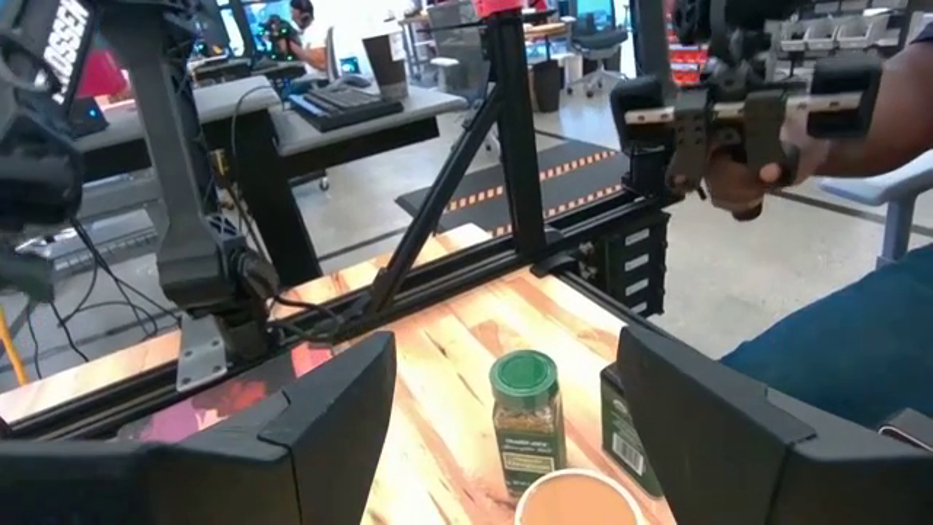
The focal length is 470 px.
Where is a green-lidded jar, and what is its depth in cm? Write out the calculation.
Location: (526, 416)
Edge pixels: (493, 425), (561, 419)
Apparent size = √((561 - 493)² + (425 - 419)²) = 68 px
Actual size ≈ 4.5 cm
Distance = focal length × actual size / apparent size = 470 × 4.5 / 68 = 31.1 cm
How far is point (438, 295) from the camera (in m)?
0.594
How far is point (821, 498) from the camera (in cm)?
5.3
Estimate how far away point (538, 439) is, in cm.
30.8
